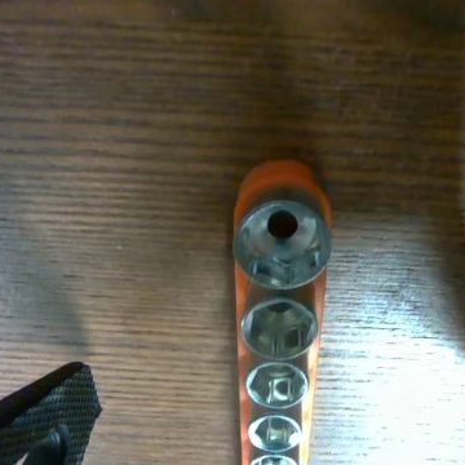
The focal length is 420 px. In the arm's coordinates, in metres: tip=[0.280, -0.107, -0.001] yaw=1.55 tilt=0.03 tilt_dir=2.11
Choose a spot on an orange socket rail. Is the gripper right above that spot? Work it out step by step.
Orange socket rail: pixel (243, 370)
Where the gripper would land: (291, 384)
Offset right in the image ≈ -0.010 m
Offset up in the image ≈ 0.010 m
Image right, in the arm's axes = (cos(yaw), sin(yaw)) = (cos(1.55), sin(1.55)) = (0.021, 1.000)
Image up, in the arm's axes = (-sin(yaw), cos(yaw)) = (-1.000, 0.021)
Move = offset right × image right + offset up × image up = -0.010 × (0.021, 1.000) + 0.010 × (-1.000, 0.021) = (-0.010, -0.010) m
Target = tip + move = (0.280, -0.107) + (-0.010, -0.010) = (0.270, -0.117) m
Length of the move = √((-0.010)² + (-0.010)²) = 0.014 m
Lined up (within 0.02 m)? 0.014 < 0.02, so yes
